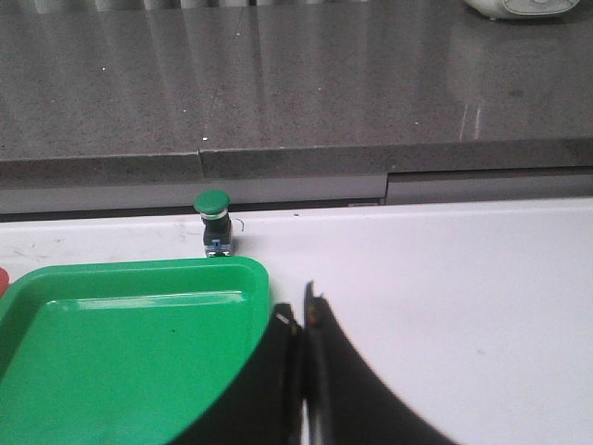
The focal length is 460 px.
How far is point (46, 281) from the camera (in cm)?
46.9
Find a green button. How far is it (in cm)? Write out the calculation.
Pixel: (215, 220)
Endpoints: (203, 224), (230, 222)
Apparent span = √((230 - 203)² + (224 - 222)²) = 27 px
Real span ≈ 3.0 cm
Depth = focal length × real span / apparent span = 460 × 3.0 / 27 = 51.1 cm
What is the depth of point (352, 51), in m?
0.777
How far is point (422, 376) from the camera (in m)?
0.399
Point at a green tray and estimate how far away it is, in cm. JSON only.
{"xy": [130, 362], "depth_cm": 41.7}
